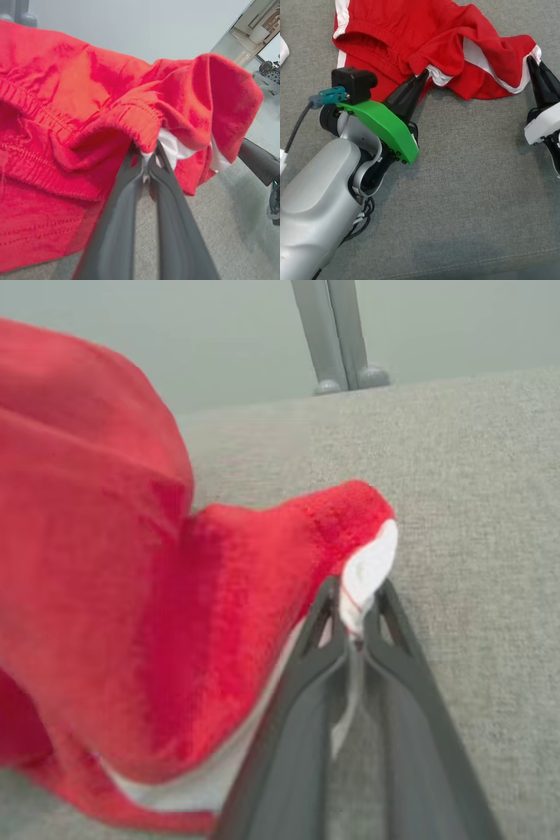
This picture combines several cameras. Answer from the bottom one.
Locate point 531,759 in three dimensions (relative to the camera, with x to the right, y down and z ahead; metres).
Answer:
(0.056, 0.044, 0.095)

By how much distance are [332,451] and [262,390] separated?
426mm

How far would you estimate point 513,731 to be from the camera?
3.96 inches

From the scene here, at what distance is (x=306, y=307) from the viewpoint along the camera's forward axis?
515 mm

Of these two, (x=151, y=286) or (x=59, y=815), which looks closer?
(x=59, y=815)

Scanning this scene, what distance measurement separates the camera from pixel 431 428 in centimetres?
20.5

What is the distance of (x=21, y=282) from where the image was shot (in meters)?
0.57

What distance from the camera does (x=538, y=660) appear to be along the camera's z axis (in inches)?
4.35

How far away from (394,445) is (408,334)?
400 mm

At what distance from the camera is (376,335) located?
532 millimetres

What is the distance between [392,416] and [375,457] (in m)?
0.04

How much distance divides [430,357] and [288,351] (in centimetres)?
17.3

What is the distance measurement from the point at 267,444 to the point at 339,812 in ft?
0.58

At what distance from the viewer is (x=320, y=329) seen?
0.53 metres

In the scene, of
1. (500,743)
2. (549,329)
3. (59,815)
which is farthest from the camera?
(549,329)

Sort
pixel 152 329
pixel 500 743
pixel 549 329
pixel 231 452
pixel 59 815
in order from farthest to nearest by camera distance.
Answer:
pixel 152 329
pixel 549 329
pixel 231 452
pixel 59 815
pixel 500 743

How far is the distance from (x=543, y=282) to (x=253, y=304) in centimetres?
32.1

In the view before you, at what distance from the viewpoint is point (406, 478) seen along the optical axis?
18.0 cm

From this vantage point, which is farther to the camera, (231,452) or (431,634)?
(231,452)

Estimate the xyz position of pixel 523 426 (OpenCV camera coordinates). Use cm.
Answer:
(10.6, -5.8, 18.7)

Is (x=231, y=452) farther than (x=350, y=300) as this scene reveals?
No

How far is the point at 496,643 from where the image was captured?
0.385 ft

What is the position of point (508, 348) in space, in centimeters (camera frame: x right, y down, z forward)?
(26.9, -25.1, 50.3)
